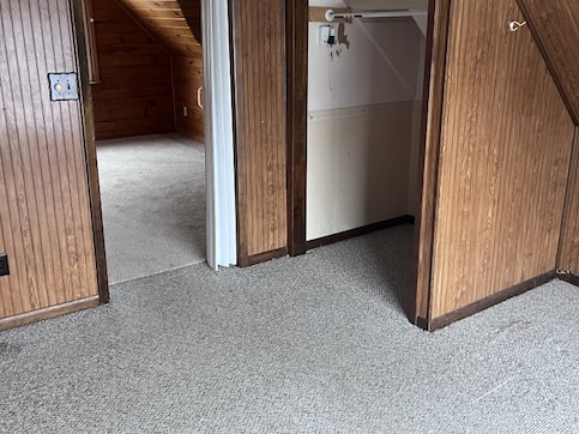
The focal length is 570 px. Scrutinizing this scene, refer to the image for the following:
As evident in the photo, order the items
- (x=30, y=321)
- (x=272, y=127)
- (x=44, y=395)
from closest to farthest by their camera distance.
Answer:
1. (x=44, y=395)
2. (x=30, y=321)
3. (x=272, y=127)

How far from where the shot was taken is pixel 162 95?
22.5 ft

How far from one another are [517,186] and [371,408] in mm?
1339

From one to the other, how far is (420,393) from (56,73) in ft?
6.62

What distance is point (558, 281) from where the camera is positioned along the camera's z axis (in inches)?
122

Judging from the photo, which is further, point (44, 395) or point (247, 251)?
point (247, 251)

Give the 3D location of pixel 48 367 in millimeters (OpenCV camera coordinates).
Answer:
(-977, 609, 2364)

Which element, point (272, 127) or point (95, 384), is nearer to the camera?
point (95, 384)

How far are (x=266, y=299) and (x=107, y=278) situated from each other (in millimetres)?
805

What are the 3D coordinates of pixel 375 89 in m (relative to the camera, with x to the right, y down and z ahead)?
(0.55, -0.81, 3.57)

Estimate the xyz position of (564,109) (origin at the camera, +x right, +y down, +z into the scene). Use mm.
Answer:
(1391, -543, 2816)

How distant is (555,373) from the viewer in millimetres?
2289

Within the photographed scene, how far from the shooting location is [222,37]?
9.61ft

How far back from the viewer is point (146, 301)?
9.56 feet

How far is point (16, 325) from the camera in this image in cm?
267

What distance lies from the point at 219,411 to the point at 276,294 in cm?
93

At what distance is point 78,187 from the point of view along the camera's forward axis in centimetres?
267

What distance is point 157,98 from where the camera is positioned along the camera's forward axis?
684 centimetres

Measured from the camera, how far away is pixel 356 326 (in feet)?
8.69

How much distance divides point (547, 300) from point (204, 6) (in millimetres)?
2322

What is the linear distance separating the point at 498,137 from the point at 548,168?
494mm

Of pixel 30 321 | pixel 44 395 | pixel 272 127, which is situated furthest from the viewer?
pixel 272 127

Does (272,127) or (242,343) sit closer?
(242,343)
